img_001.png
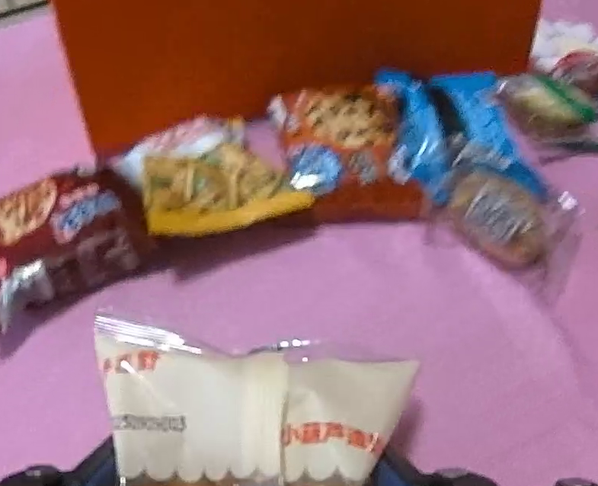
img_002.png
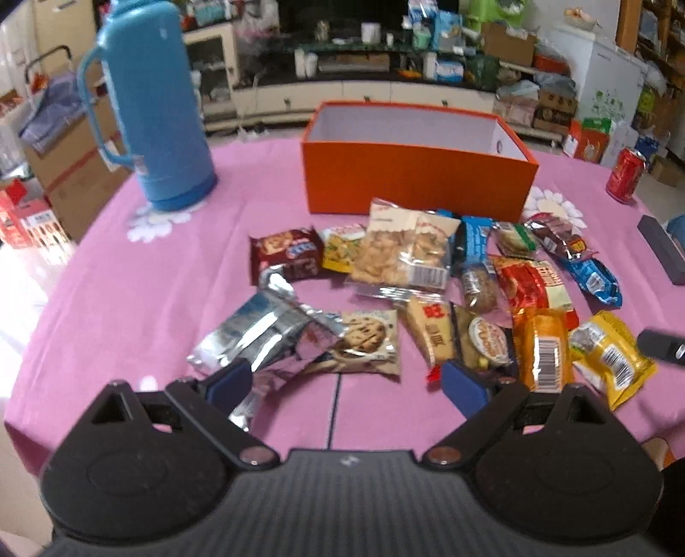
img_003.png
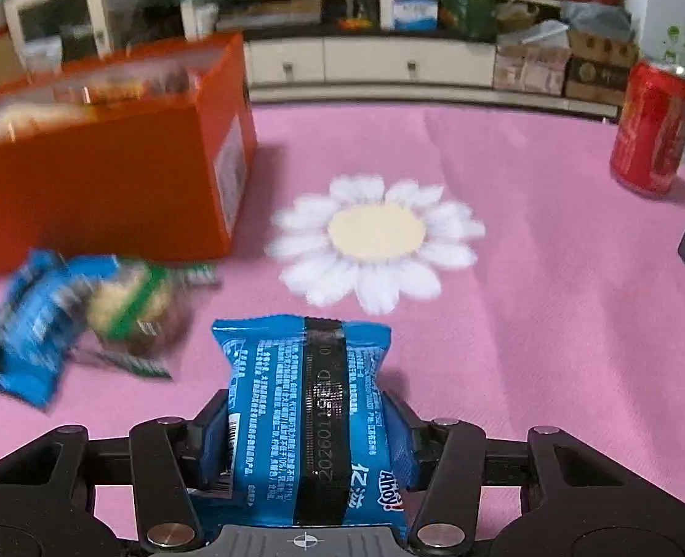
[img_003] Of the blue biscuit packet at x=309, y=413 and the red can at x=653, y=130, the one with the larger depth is the red can.
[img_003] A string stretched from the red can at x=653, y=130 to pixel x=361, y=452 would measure 34.8 cm.
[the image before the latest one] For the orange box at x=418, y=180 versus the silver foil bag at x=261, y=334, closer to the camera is the silver foil bag.
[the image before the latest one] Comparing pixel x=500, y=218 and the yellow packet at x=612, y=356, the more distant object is pixel x=500, y=218.
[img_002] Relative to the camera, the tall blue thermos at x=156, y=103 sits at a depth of 31.2 cm.
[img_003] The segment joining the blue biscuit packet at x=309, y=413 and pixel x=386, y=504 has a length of 3.3 cm.
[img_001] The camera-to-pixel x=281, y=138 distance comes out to 26.5 cm.
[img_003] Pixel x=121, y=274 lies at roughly 23.2 cm from the camera.
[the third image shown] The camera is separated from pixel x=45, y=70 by 137.7 cm.
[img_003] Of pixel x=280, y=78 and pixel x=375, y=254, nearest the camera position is pixel x=375, y=254.
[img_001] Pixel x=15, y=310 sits 19.9 cm from the camera.
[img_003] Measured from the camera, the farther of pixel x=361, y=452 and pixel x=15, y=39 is pixel x=15, y=39.
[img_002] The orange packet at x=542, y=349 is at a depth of 22.7 cm.
